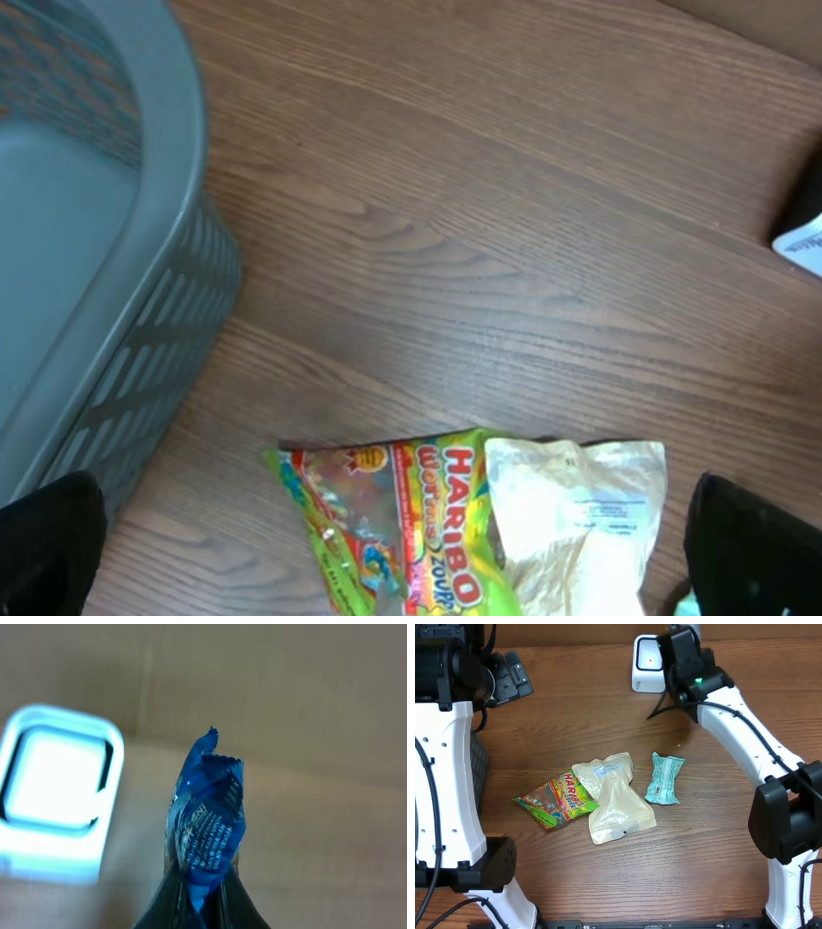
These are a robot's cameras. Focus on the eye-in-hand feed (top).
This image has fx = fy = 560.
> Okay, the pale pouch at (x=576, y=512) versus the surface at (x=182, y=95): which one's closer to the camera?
The surface at (x=182, y=95)
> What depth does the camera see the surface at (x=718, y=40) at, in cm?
About 46.6 cm
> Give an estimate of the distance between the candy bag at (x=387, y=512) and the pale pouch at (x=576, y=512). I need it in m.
About 0.130 m
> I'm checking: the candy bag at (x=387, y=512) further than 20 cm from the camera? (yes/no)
Yes
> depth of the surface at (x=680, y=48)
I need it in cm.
About 46.4 cm
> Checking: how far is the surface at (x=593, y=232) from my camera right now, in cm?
About 45.0 cm
